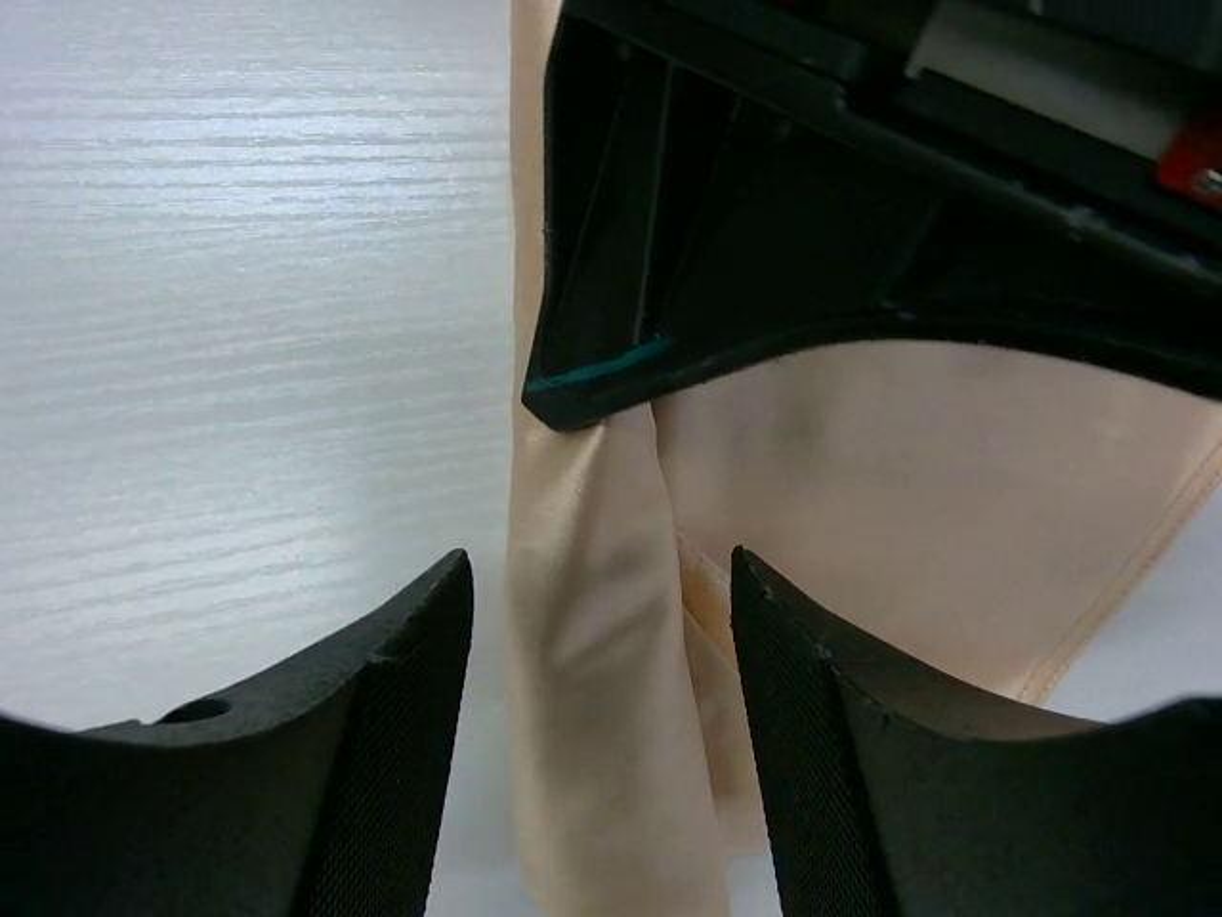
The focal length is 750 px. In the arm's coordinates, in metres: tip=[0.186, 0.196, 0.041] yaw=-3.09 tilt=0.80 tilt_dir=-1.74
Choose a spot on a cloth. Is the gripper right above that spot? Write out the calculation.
Cloth: pixel (974, 501)
Spot straight below the gripper: (586, 552)
Error right in the image ≈ 0.114 m
Error up in the image ≈ 0.003 m
Image right, in the arm's axes = (cos(yaw), sin(yaw)) = (cos(-3.09), sin(-3.09)) = (-0.999, -0.052)
Image up, in the arm's axes = (-sin(yaw), cos(yaw)) = (0.052, -0.999)
Move = error right * image right + error up * image up = 0.114 * (-0.999, -0.052) + 0.003 * (0.052, -0.999) = (-0.114, -0.009) m
Goal = tip + move = (0.186, 0.196) + (-0.114, -0.009) = (0.072, 0.187) m
Length of the move = sqrt((-0.114)^2 + (-0.009)^2) = 0.114 m
Lined up (within 0.02 m)? 0.114 >= 0.02, so no
